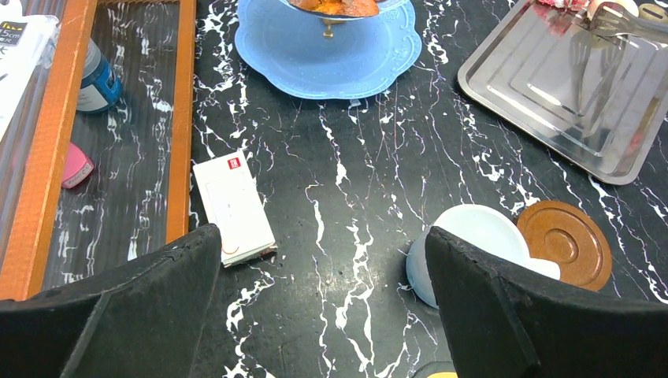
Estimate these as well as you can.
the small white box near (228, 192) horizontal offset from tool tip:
0.10 metres left
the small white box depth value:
0.35 metres
